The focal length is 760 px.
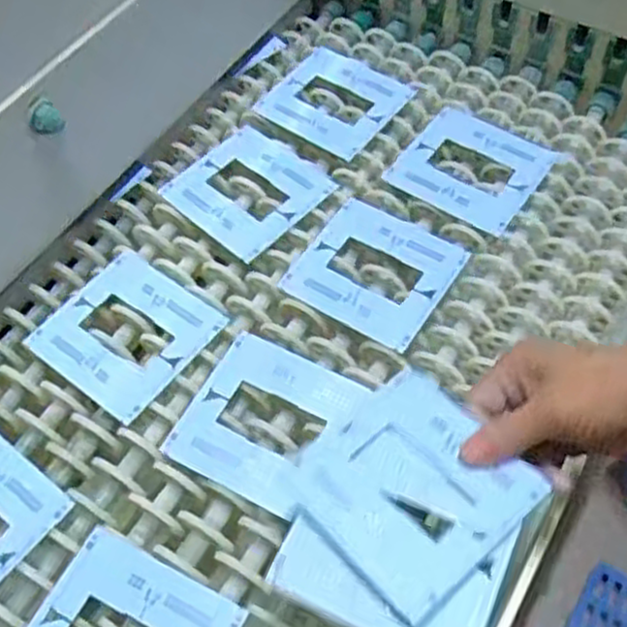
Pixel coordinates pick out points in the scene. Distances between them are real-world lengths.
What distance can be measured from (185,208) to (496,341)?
10.38 inches

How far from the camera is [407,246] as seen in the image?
57.0 centimetres

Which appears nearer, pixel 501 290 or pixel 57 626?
pixel 57 626

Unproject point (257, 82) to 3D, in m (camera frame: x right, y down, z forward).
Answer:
(-0.051, -0.212, 0.692)

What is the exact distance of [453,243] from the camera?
0.569 metres

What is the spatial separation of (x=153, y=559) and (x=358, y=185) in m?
0.326

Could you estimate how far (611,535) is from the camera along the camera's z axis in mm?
1360

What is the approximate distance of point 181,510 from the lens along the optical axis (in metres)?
0.480

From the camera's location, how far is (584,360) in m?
0.396

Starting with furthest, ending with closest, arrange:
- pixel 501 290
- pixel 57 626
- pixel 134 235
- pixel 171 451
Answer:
pixel 134 235 > pixel 501 290 > pixel 171 451 > pixel 57 626

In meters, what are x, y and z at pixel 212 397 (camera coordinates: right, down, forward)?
(-0.067, 0.056, 0.511)

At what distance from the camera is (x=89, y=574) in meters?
0.455

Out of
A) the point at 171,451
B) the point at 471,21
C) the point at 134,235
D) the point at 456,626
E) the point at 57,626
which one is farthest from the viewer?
the point at 471,21

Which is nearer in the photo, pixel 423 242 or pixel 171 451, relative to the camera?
pixel 171 451

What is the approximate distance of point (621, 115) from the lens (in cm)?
67.8

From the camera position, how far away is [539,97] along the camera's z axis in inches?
26.04

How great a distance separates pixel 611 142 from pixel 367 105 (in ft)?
0.698

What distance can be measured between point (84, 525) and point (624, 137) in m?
0.524

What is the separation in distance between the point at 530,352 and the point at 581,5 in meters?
0.370

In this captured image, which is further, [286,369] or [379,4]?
[379,4]

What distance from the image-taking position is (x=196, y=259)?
0.602 meters

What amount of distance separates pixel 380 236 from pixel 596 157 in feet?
0.681

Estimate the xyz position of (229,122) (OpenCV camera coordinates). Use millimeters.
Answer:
(-74, -168, 665)
